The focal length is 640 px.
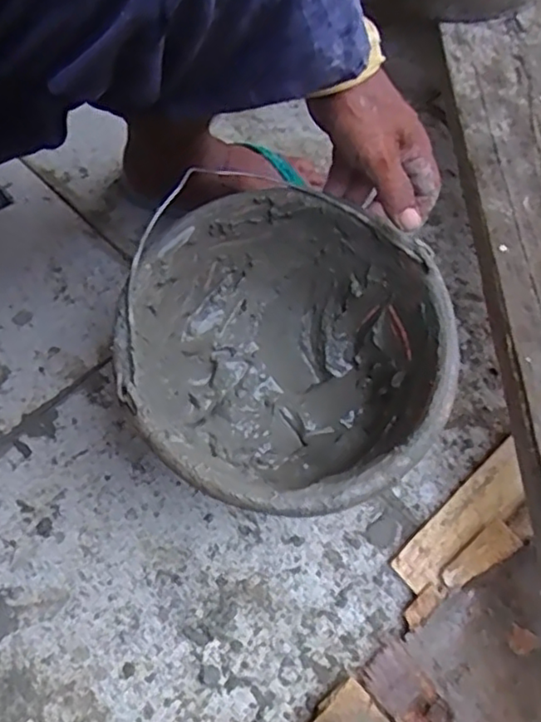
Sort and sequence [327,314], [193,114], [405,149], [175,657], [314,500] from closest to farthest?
[193,114]
[314,500]
[405,149]
[175,657]
[327,314]

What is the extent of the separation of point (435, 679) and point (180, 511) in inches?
9.41

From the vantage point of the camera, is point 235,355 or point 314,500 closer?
point 314,500

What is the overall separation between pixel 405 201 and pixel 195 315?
0.199m

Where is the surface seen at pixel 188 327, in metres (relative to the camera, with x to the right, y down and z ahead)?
(-0.069, -0.028, 0.543)

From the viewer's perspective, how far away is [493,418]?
0.595 meters

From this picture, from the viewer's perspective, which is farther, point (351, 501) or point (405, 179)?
point (405, 179)

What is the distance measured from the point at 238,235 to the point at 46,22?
24.8 centimetres

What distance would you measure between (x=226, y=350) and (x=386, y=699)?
298mm

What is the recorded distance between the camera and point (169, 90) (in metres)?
0.338

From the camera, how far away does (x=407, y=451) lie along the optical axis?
42.0 centimetres

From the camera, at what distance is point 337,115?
0.441 metres

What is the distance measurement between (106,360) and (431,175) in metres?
0.338

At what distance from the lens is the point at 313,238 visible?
52.7 cm

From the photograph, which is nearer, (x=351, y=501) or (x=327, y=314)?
(x=351, y=501)

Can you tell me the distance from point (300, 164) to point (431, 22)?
220 mm

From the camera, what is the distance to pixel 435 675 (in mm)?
494

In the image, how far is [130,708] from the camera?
19.53 inches

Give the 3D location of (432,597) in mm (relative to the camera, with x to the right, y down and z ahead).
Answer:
(129, 188, 516)

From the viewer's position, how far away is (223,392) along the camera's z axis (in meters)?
0.558

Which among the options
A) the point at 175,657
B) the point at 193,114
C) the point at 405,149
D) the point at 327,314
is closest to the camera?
the point at 193,114

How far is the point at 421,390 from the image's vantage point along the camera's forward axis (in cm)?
46.5

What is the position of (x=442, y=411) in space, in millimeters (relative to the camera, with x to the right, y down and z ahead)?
(113, 33, 423)
